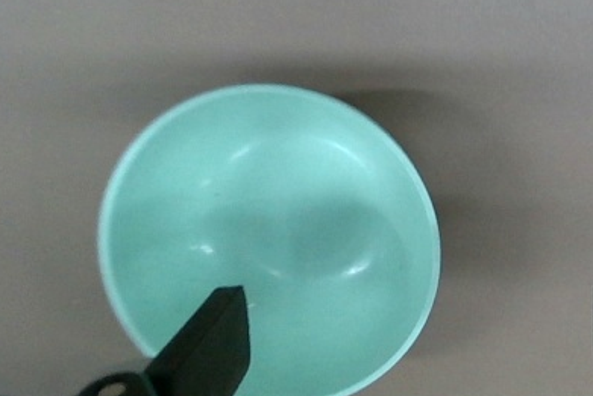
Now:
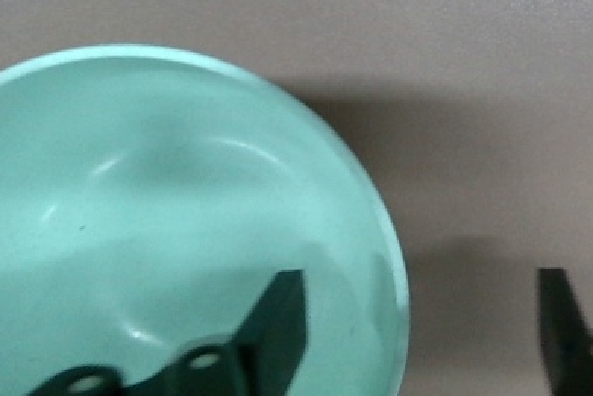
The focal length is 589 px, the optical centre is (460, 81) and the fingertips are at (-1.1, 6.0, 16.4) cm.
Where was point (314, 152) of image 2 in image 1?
[376, 148]
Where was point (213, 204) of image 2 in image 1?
[304, 180]
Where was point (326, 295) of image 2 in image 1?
[382, 241]
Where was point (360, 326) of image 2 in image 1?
[405, 264]
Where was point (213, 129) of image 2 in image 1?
[306, 131]
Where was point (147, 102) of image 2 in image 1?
[265, 116]
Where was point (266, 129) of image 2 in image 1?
[342, 133]
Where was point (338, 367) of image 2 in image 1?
[389, 291]
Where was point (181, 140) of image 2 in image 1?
[284, 137]
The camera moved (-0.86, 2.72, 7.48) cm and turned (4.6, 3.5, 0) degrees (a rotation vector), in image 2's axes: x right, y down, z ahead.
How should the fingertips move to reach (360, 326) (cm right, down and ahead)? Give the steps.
In image 1: (405, 264)
Lens distortion: small
Without the rotation = (405, 264) rotated by (-4.6, -3.5, 0) degrees = (366, 319)
Disparity in y = 319 - 326 = -7 px, too small to triangulate
Depth ≈ 18.0 cm
Right of the camera = (x - centre x) × depth / focal length = (360 - 460) × 18.0 / 589 = -3.1 cm
Down from the camera = (y - centre y) × depth / focal length = (326 - 81) × 18.0 / 589 = 7.5 cm
From the fingertips = (right, down, depth) - fingertips = (-3.1, 7.5, 18.0) - (-1.1, 6.0, 16.4) = (-2.0, 1.5, 1.6) cm
Would closing now pinch that exact spot? maybe
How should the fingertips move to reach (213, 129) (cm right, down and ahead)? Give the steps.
In image 1: (306, 131)
Lens distortion: small
Without the rotation = (306, 131) rotated by (-4.6, -3.5, 0) degrees = (265, 180)
Disparity in x = 265 - 213 = 52 px
Pixels from centre = 265 - 460 = -195 px
Depth = (focal length × move right - pixels from centre × move ahead) / disparity = (589 × (-0.86) - (-195) × 7.48) / 52 = (-506.54 - (-1458.6)) / 52 = 952.06 / 52 = 18.3 cm
Right of the camera = (x - centre x) × depth / focal length = (213 - 460) × 18.3 / 589 = -7.7 cm
Down from the camera = (y - centre y) × depth / focal length = (129 - 81) × 18.3 / 589 = 1.5 cm
From the fingertips = (right, down, depth) - fingertips = (-7.7, 1.5, 18.3) - (-1.1, 6.0, 16.4) = (-6.6, -4.5, 1.9) cm
Would closing now pinch that exact spot? no
